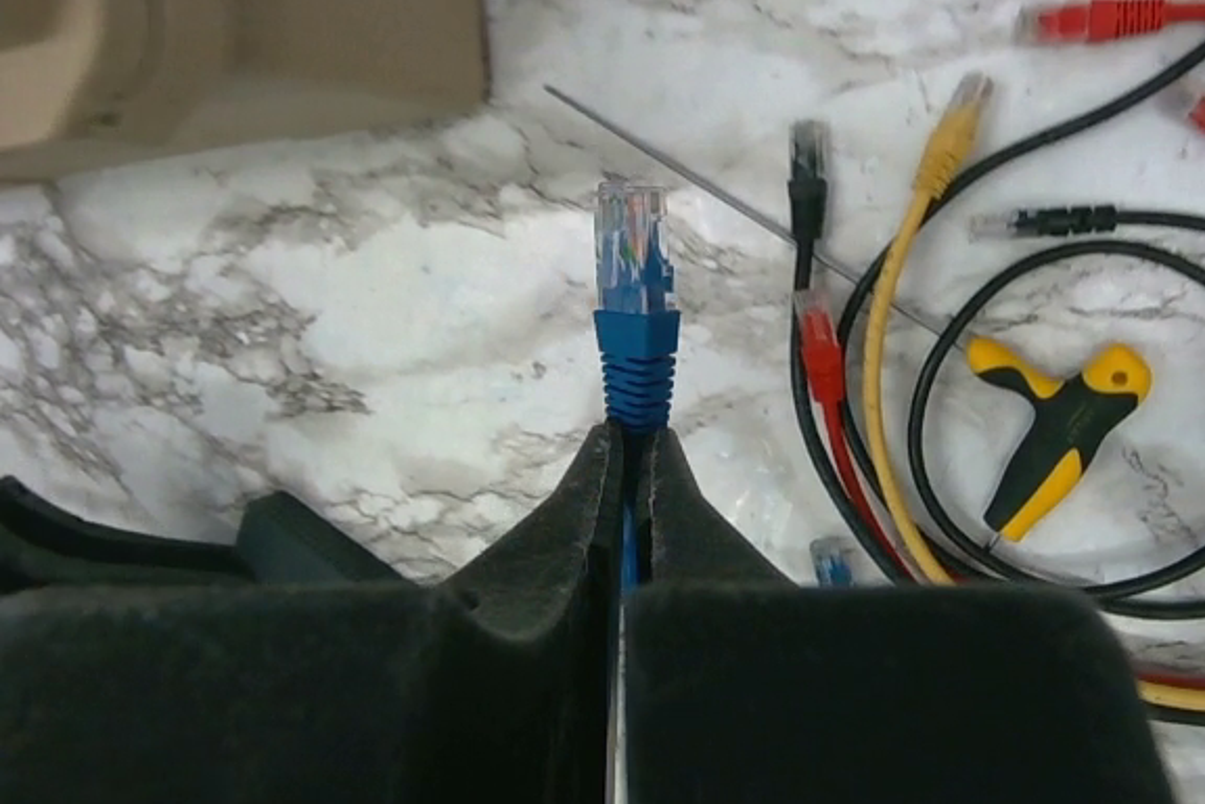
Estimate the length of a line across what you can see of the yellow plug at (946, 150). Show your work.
Real span ≈ 4.6 cm
Edges: (924, 191), (987, 77)
Apparent span = √((987 - 924)² + (191 - 77)²) = 130 px
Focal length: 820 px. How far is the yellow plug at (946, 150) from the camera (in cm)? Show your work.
Depth = focal length · real span / apparent span = 820 · 4.6 / 130 = 29.0 cm
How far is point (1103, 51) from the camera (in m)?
0.270
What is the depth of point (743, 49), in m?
0.316
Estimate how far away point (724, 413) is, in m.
0.338
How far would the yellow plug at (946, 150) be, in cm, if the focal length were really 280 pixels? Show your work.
Depth = focal length · real span / apparent span = 280 · 4.6 / 130 = 9.9 cm
